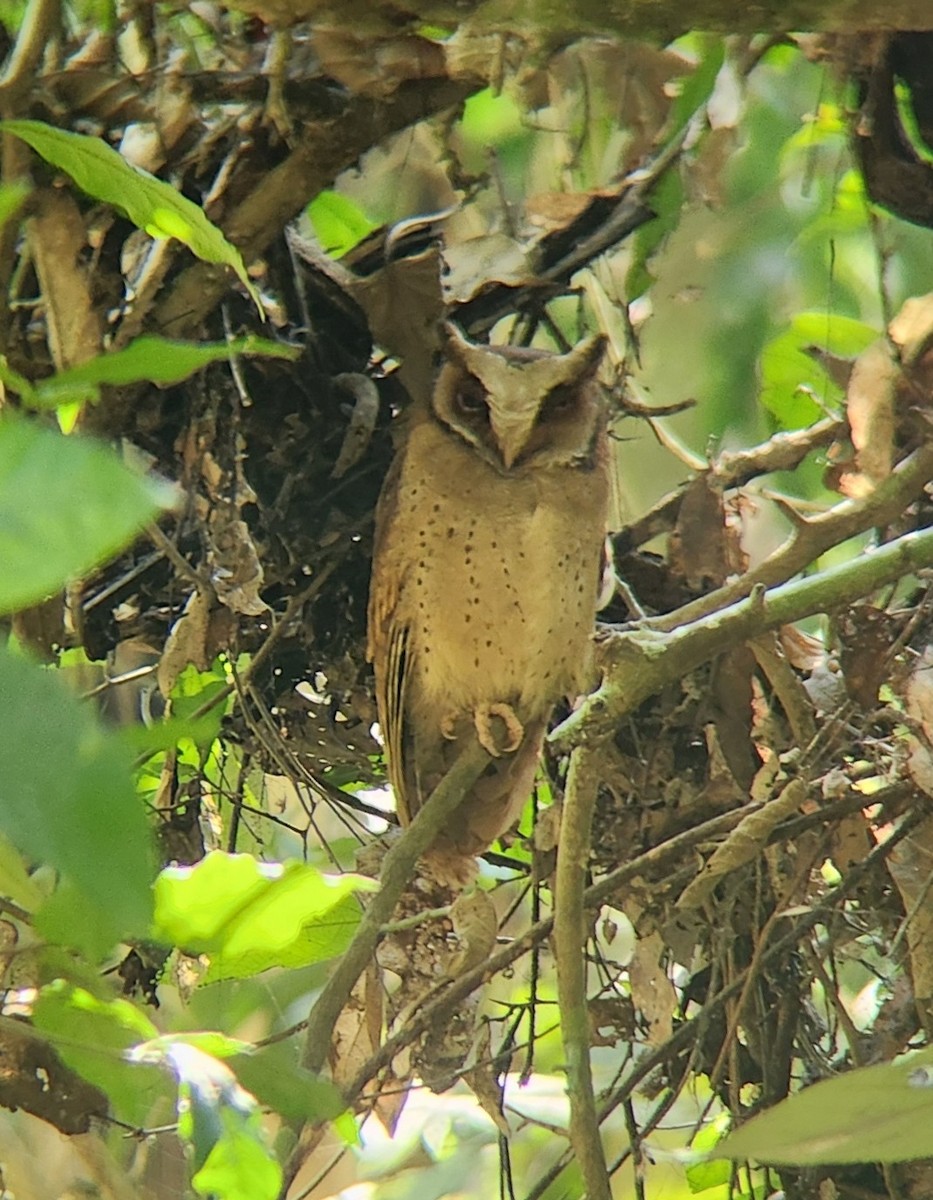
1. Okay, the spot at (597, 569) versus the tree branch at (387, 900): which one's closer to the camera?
tree branch at (387, 900)
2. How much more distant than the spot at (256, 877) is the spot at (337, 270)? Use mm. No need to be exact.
252
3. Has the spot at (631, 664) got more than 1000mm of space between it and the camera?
No.
